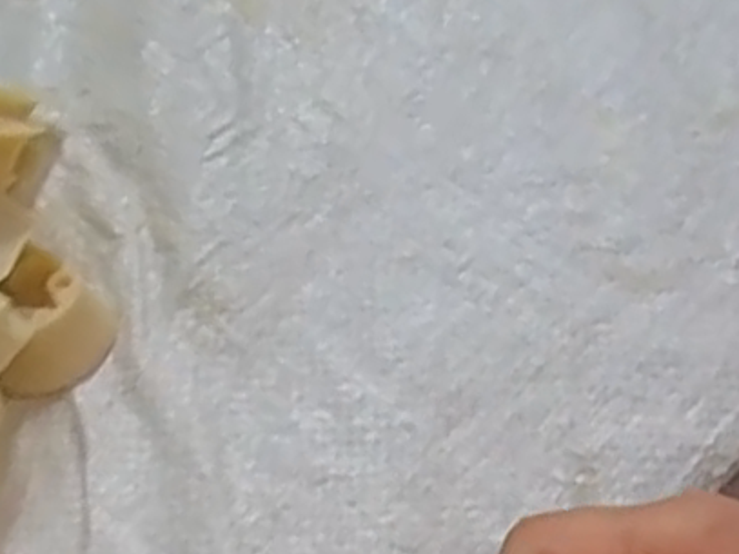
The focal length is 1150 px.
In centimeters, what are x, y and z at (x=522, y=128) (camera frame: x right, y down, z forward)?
(4.8, -4.7, 37.2)

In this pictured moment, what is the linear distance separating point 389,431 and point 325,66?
137 mm

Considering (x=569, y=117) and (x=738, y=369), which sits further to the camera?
(x=569, y=117)

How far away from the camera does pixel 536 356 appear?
0.32 meters

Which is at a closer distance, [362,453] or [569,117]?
[362,453]

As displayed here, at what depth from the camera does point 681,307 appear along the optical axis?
0.33 metres

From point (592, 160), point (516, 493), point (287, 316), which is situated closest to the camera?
point (516, 493)

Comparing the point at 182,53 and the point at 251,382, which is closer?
the point at 251,382

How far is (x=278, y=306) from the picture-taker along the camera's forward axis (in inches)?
12.94

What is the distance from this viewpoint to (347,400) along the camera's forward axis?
12.23 inches

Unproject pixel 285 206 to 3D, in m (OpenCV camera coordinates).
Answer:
(-0.025, -0.021, 0.349)

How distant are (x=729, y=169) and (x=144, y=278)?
0.18 meters

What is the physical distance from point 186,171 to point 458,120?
0.09 metres

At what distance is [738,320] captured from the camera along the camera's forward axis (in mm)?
332

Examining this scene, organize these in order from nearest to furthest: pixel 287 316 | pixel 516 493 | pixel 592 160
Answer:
pixel 516 493 < pixel 287 316 < pixel 592 160

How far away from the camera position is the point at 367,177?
14.17 inches

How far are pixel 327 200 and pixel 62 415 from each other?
0.342 feet

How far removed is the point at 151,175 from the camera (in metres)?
0.35

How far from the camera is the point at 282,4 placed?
400mm

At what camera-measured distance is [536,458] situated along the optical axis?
0.30m

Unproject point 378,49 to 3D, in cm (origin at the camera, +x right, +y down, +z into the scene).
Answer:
(0.3, -7.5, 39.1)

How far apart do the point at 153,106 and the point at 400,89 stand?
0.262ft

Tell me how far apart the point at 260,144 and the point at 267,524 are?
126mm
